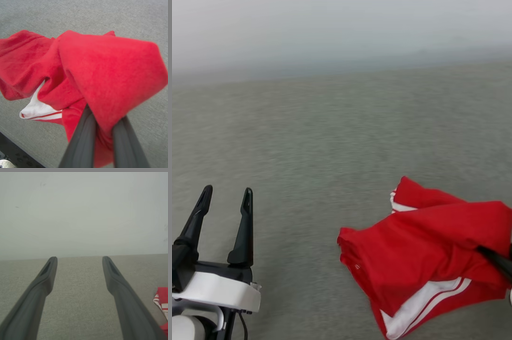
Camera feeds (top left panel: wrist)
Operator: The surface at (102, 17) is how far from the camera, in m? Roughly is fine. Tell me briefly.
Robot: The camera is 0.27 metres from the surface at (102, 17).
Operator: The surface at (87, 24) is how far from the camera, in m? Roughly is fine. Tell me briefly.
Robot: The camera is 0.27 metres from the surface at (87, 24).
Operator: The surface at (36, 149) is how far from the camera, in m? Roughly is fine. Tell me briefly.
Robot: The camera is 0.22 metres from the surface at (36, 149).
